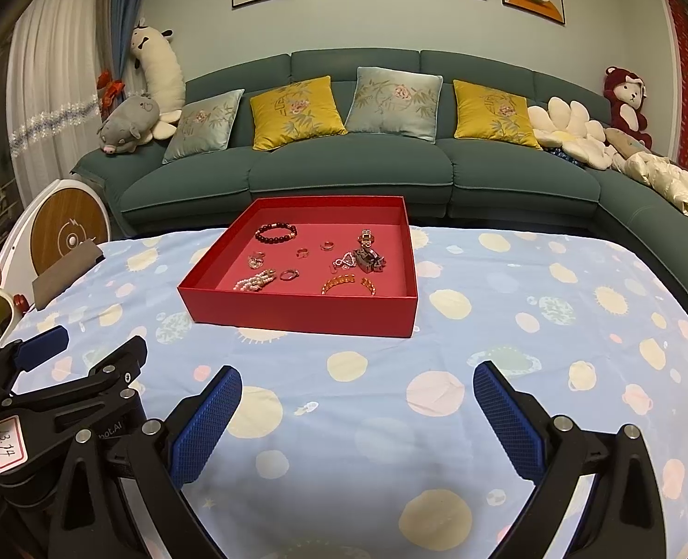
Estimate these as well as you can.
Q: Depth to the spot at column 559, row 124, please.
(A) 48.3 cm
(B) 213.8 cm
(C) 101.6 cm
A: C
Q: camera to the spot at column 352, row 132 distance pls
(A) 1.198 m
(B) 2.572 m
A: A
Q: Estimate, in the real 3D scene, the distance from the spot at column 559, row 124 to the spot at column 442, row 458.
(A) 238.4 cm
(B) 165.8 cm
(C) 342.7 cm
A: B
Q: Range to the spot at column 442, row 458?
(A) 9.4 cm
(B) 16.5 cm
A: B
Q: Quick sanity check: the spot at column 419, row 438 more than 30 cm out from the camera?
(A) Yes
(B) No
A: B
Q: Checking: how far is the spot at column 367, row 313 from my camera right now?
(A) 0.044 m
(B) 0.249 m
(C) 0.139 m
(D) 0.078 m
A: B
